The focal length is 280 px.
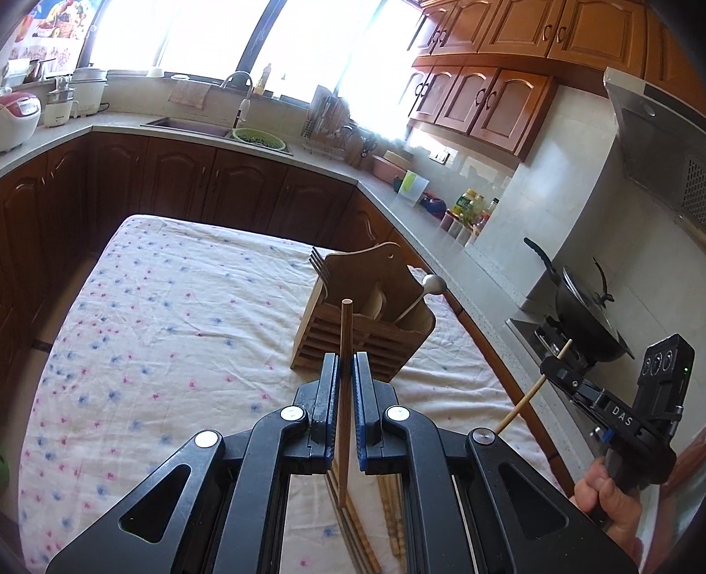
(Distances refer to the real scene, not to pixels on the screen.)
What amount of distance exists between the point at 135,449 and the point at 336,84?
210.3 cm

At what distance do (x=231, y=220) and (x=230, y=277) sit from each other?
0.97m

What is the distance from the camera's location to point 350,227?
1.33 meters

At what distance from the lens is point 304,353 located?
333 mm

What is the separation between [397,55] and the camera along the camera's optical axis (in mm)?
1486

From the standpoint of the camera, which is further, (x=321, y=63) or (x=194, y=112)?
(x=321, y=63)

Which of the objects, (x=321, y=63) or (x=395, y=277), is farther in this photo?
(x=321, y=63)

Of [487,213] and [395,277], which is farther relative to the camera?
[487,213]

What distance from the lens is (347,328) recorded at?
0.403 ft

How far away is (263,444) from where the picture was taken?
2.60 inches

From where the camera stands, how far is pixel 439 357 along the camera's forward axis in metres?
0.51

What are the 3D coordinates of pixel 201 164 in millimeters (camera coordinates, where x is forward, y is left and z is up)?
(1036, 676, 555)

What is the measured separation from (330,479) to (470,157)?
1633 millimetres

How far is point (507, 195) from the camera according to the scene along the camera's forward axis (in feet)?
3.03

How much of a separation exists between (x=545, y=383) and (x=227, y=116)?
6.258 feet

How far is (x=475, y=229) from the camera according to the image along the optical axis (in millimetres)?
1068

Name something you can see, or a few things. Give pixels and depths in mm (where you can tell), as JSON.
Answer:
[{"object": "fork", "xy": [318, 264], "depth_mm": 264}, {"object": "flowered tablecloth", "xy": [175, 332], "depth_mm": 300}, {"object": "slatted wooden utensil holder", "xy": [378, 340], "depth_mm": 327}, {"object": "dark wooden chopstick", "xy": [346, 327]}, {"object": "spoon", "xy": [430, 282], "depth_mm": 370}, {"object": "black wok", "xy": [585, 318]}]

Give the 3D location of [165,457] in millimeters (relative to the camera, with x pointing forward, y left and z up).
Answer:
(181, 174, -161)
